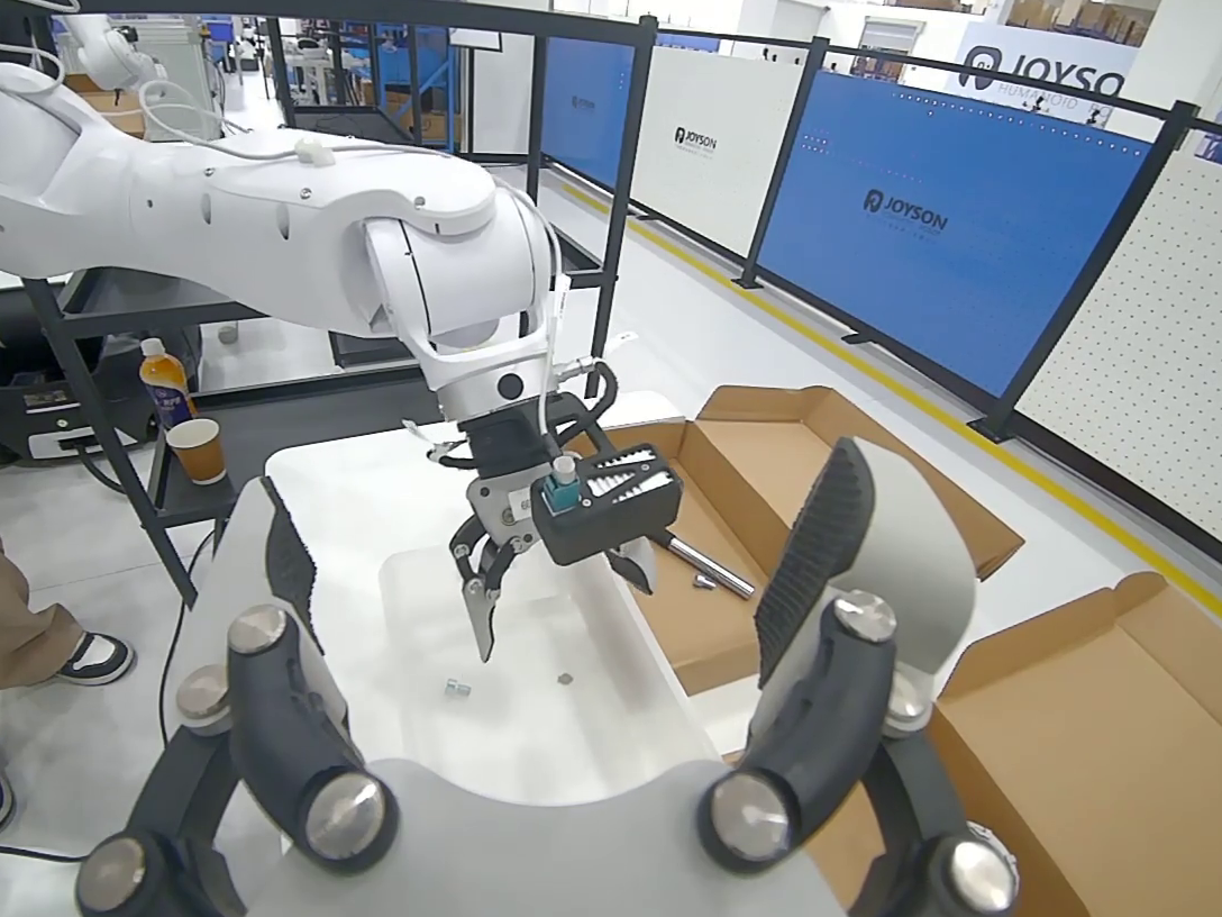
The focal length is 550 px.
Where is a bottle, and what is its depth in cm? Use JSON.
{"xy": [162, 371], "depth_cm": 79.0}
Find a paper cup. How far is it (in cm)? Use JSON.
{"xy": [191, 441], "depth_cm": 77.3}
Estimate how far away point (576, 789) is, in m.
0.405
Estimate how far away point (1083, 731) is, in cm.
38.6
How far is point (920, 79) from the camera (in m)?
1.882
